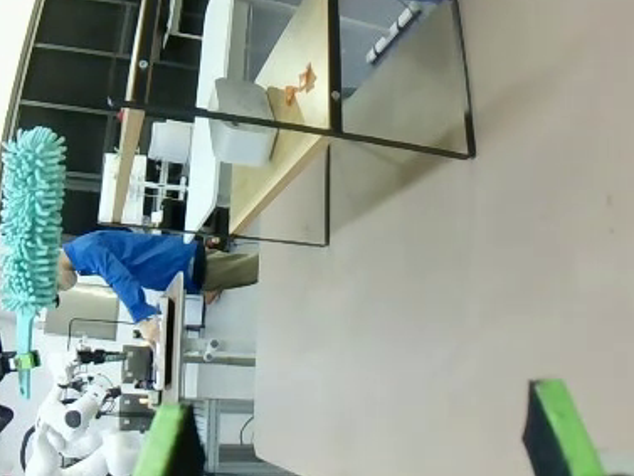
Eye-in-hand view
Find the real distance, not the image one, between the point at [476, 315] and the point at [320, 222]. 47.0 centimeters
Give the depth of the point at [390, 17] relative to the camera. 250.8 centimeters
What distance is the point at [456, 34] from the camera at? 66.3 centimeters
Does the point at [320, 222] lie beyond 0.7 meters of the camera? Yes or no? Yes
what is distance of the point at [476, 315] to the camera 58.7 centimeters
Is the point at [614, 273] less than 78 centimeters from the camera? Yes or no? Yes
